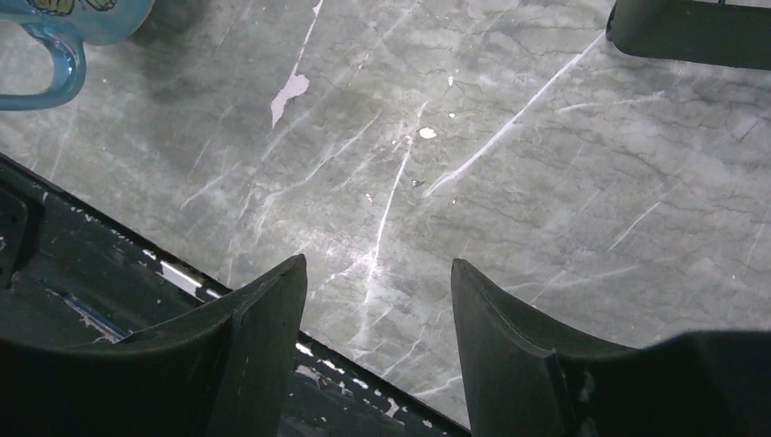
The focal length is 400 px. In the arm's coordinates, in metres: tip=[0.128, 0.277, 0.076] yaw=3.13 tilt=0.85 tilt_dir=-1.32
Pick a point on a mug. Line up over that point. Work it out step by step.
Mug: at (65, 23)
Spot straight below the gripper: (417, 244)
Error right in the picture ≈ -0.161 m
Error up in the picture ≈ 0.110 m
Picture right, in the arm's axes = (cos(yaw), sin(yaw)) = (cos(3.13), sin(3.13)) = (-1.000, 0.012)
Picture up, in the arm's axes = (-sin(yaw), cos(yaw)) = (-0.012, -1.000)
Move = error right · picture right + error up · picture up = -0.161 · (-1.000, 0.012) + 0.110 · (-0.012, -1.000) = (0.160, -0.112) m
Target = tip + move = (0.128, 0.277) + (0.160, -0.112) = (0.288, 0.165) m
Length of the move = √(0.160² + (-0.112)²) = 0.195 m
Already lined up (within 0.02 m)? 0.195 ≥ 0.02, so no
